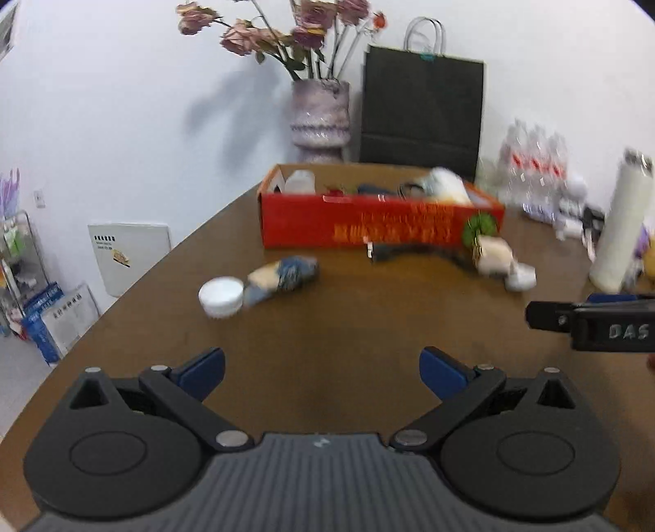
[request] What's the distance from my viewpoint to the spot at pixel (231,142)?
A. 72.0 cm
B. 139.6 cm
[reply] A. 72.0 cm
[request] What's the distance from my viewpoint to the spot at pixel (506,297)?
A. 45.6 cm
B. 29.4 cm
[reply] B. 29.4 cm
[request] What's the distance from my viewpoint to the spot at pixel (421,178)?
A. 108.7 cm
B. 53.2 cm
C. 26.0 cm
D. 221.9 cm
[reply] B. 53.2 cm
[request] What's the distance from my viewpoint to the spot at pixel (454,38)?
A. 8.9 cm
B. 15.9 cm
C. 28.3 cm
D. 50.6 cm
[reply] D. 50.6 cm
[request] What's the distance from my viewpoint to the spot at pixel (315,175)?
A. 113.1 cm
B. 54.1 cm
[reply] B. 54.1 cm
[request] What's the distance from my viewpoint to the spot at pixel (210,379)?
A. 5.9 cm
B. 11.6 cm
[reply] B. 11.6 cm
